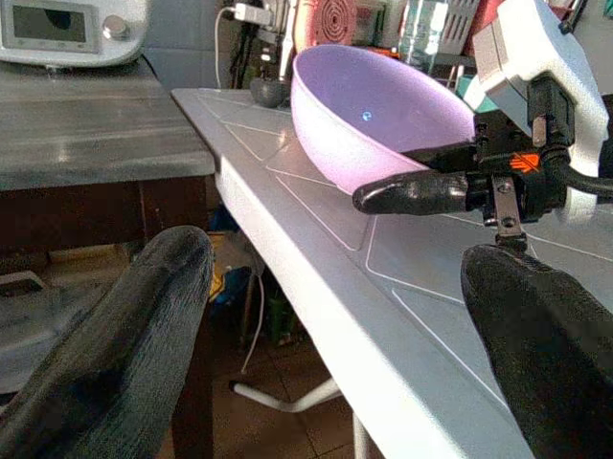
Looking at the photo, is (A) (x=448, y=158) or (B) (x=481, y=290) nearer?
(B) (x=481, y=290)

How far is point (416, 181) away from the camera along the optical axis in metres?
0.198

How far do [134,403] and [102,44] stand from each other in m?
0.697

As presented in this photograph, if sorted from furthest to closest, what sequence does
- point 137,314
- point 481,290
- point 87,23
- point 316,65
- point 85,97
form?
point 87,23, point 85,97, point 316,65, point 481,290, point 137,314

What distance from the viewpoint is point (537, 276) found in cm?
7.6

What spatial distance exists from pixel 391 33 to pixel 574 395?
0.803 m

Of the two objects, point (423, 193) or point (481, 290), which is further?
point (423, 193)

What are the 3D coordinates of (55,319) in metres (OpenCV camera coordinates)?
(-0.485, 0.174, 0.732)

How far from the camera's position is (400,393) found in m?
0.152

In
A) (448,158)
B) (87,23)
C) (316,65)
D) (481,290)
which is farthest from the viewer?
(87,23)

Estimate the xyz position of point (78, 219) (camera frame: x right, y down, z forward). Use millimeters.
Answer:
(-210, -9, 349)

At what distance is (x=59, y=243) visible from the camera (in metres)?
0.357

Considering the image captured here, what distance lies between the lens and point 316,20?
0.609m

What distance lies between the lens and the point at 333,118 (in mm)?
207

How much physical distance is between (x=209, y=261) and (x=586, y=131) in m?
0.154

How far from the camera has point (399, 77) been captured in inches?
13.03

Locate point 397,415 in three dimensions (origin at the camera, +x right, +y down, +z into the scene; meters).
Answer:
(0.035, 0.074, 0.153)

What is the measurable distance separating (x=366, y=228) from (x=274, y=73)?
21.57 inches

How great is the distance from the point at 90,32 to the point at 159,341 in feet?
2.302

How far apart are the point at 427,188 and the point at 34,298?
2.788ft

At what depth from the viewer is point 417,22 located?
25.96 inches

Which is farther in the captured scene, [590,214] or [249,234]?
[249,234]

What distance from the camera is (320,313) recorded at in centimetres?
20.7
